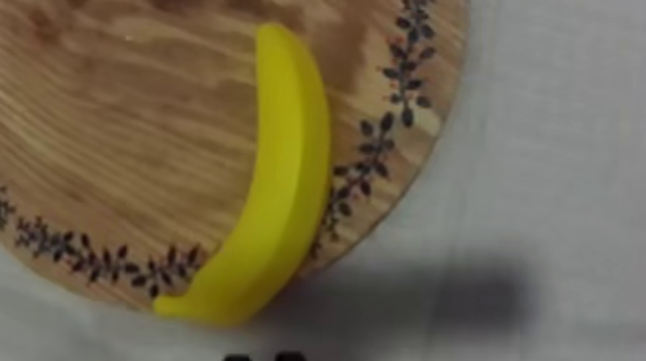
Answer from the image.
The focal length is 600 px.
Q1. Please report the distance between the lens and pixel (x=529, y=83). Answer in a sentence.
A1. Pixel (x=529, y=83) lies at roughly 20.4 centimeters from the camera.

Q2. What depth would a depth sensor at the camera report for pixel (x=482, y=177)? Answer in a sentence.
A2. Looking through the camera, pixel (x=482, y=177) is about 21.1 centimeters away.

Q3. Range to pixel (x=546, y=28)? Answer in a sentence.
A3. Pixel (x=546, y=28) is at a depth of 20.1 centimeters.

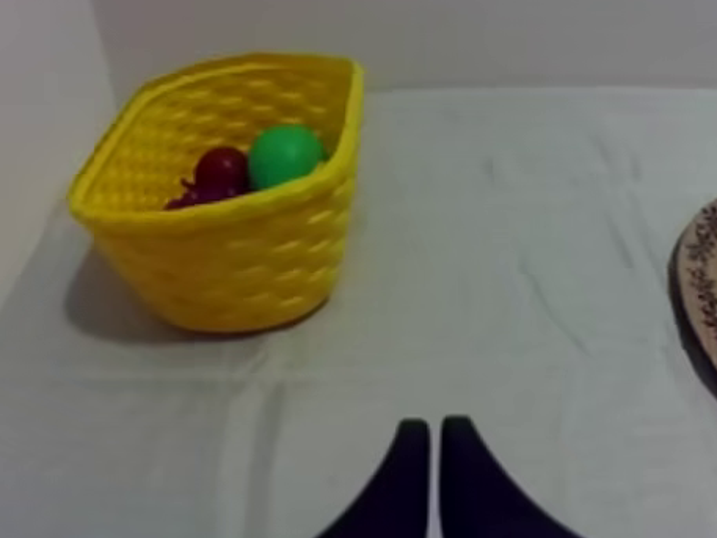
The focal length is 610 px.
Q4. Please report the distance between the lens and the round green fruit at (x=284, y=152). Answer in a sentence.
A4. The round green fruit at (x=284, y=152) lies at roughly 44.6 centimeters from the camera.

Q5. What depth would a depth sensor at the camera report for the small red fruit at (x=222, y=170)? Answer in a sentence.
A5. Looking through the camera, the small red fruit at (x=222, y=170) is about 47.1 centimeters away.

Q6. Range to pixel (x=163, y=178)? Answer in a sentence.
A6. Pixel (x=163, y=178) is at a depth of 48.6 centimeters.

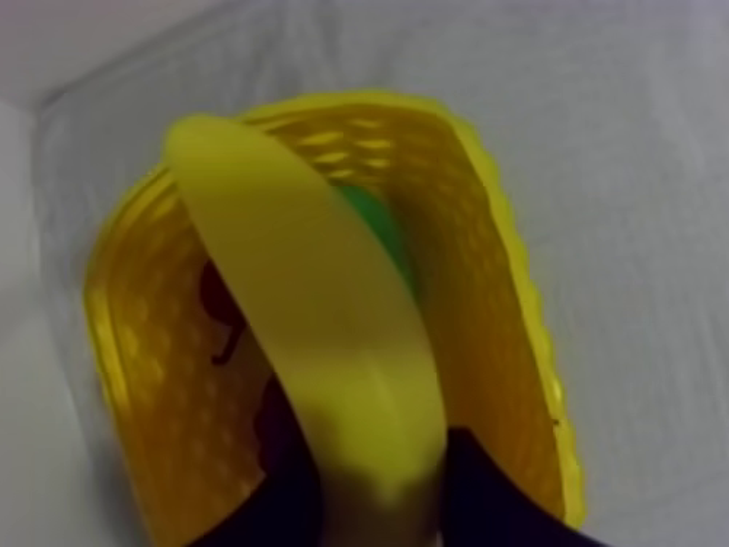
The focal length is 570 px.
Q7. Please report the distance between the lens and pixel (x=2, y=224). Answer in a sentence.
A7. Pixel (x=2, y=224) lies at roughly 36.4 centimeters from the camera.

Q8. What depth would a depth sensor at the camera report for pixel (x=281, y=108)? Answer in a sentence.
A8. Looking through the camera, pixel (x=281, y=108) is about 23.6 centimeters away.

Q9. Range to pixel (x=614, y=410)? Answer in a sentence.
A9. Pixel (x=614, y=410) is at a depth of 30.3 centimeters.

